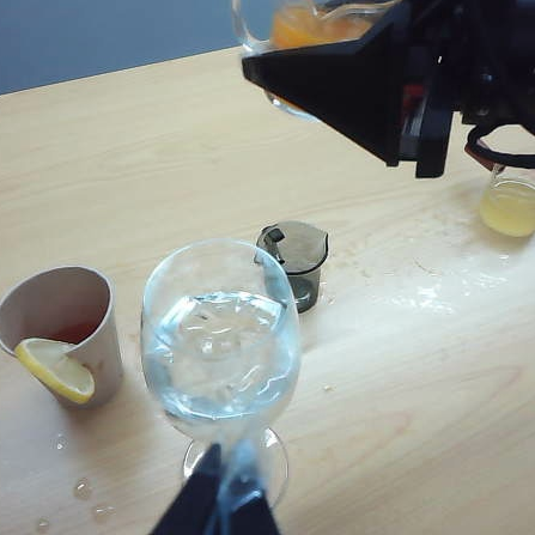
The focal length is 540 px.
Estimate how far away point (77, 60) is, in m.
1.790
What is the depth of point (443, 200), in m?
0.567
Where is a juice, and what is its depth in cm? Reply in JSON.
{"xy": [512, 206], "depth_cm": 52.0}
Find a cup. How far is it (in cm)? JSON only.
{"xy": [62, 304], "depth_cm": 40.1}
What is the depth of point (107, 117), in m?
0.658
